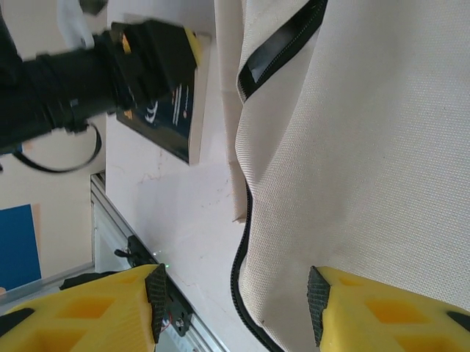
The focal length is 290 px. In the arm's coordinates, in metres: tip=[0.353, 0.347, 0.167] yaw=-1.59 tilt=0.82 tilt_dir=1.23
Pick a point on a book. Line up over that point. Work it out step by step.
Book: pixel (170, 121)
Going straight down, the gripper lands at: (394, 189)
Offset right in the picture ≈ -0.256 m
Offset up in the picture ≈ 0.037 m
Picture right, in the arm's axes = (cos(yaw), sin(yaw)) = (cos(-1.59), sin(-1.59)) = (-0.019, -1.000)
Picture up, in the arm's axes = (-sin(yaw), cos(yaw)) = (1.000, -0.019)
Move = offset right × picture right + offset up × picture up = -0.256 × (-0.019, -1.000) + 0.037 × (1.000, -0.019) = (0.042, 0.255) m
Goal = tip + move = (0.353, 0.347) + (0.042, 0.255) = (0.395, 0.602) m
Distance to move = √(0.042² + 0.255²) = 0.258 m
Lined up already (within 0.02 m)? 0.258 ≥ 0.02, so no
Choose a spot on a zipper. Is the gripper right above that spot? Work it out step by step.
Zipper: pixel (309, 17)
Going straight down, the gripper lands at: (394, 189)
Offset right in the picture ≈ -0.051 m
Offset up in the picture ≈ 0.110 m
Picture right, in the arm's axes = (cos(yaw), sin(yaw)) = (cos(-1.59), sin(-1.59)) = (-0.019, -1.000)
Picture up, in the arm's axes = (-sin(yaw), cos(yaw)) = (1.000, -0.019)
Move = offset right × picture right + offset up × picture up = -0.051 × (-0.019, -1.000) + 0.110 × (1.000, -0.019) = (0.111, 0.049) m
Goal = tip + move = (0.353, 0.347) + (0.111, 0.049) = (0.464, 0.396) m
Distance to move = √(0.111² + 0.049²) = 0.121 m
Lined up (within 0.02 m)? 0.121 ≥ 0.02, so no
